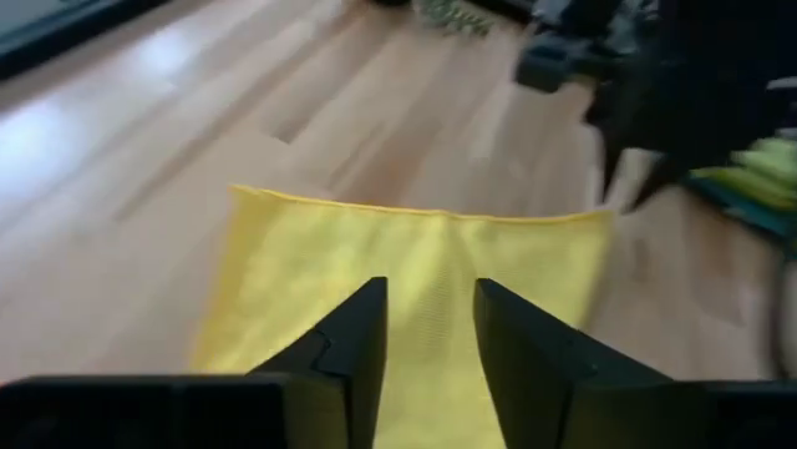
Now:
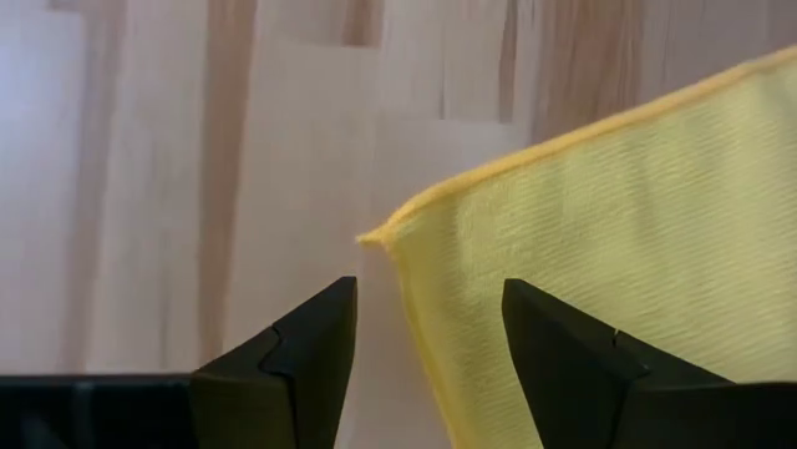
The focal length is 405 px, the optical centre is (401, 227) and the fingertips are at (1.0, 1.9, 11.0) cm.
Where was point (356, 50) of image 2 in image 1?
[280, 140]
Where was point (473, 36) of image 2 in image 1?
[332, 157]
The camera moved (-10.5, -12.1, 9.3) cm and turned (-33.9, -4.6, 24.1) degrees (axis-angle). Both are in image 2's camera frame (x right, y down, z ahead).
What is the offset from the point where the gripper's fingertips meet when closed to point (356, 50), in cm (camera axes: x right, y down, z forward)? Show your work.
Match in image 1: (280, 140)
Lens distortion: small
Corrected for the turn = (280, 140) rotated by (33.9, 4.6, -24.1) degrees = (189, -92)
Parallax in x = 189 − 356 = -167 px
Pixels from centre = 189 − 401 = -212 px
Depth = (focal length × move right − pixels from centre × move ahead) ÷ parallax = (405 × (-10.5) − (-212) × 9.3) ÷ (-167) = (-4252.5 − (-1971.6)) ÷ (-167) = -2280.9 ÷ (-167) = 13.7 cm
Right of the camera = (x − centre x) × depth ÷ focal length = (356 − 401) × 13.7 ÷ 405 = -1.5 cm
Down from the camera = (y − centre y) × depth ÷ focal length = (50 − 227) × 13.7 ÷ 405 = -6.0 cm
Offset = (right, down, depth) − fingertips = (-1.5, -6.0, 13.7) − (1.0, 1.9, 11.0) = (-2.5, -7.9, 2.7) cm
If I closed now, would that point be between the fingertips? no
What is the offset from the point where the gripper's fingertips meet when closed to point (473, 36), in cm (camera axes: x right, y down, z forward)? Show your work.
Match in image 1: (332, 157)
Lens distortion: small
Corrected for the turn = (332, 157) rotated by (33.9, 4.6, -24.1) degrees = (259, -101)
Parallax in x = 259 − 473 = -214 px
Pixels from centre = 259 − 401 = -142 px
Depth = (focal length × move right − pixels from centre × move ahead) ÷ parallax = (405 × (-10.5) − (-142) × 9.3) ÷ (-214) = (-4252.5 − (-1320.6)) ÷ (-214) = -2931.9 ÷ (-214) = 13.7 cm
Right of the camera = (x − centre x) × depth ÷ focal length = (473 − 401) × 13.7 ÷ 405 = 2.4 cm
Down from the camera = (y − centre y) × depth ÷ focal length = (36 − 227) × 13.7 ÷ 405 = -6.5 cm
Offset = (right, down, depth) − fingertips = (2.4, -6.5, 13.7) − (1.0, 1.9, 11.0) = (1.4, -8.4, 2.7) cm
If I closed now, would that point be between the fingertips? no
